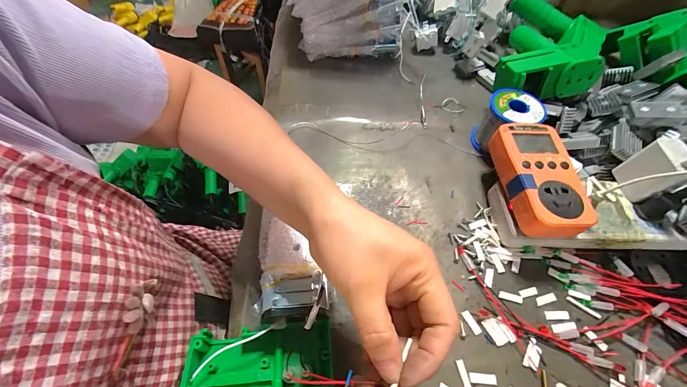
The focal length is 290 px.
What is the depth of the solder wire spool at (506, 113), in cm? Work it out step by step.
Edge pixels: (470, 140), (542, 102)
Real size ≈ 10.7 cm
Size in the image = √((542 − 470)² + (140 − 102)²) = 81 px
Depth = focal length × real size ÷ size in the image = 290 × 10.7 ÷ 81 = 38.3 cm
